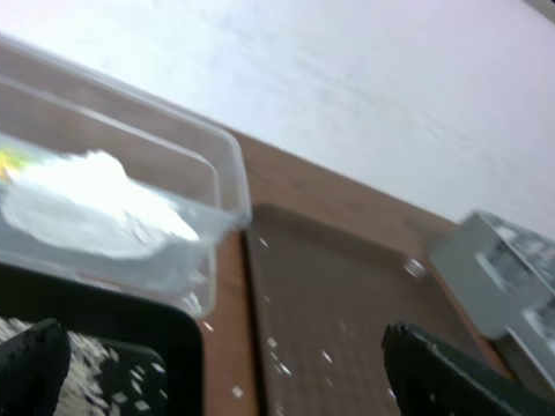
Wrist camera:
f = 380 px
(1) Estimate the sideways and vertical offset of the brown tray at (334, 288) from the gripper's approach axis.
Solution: right 4.7 inches and down 7.5 inches
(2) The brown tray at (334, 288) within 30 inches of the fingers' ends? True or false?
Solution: true
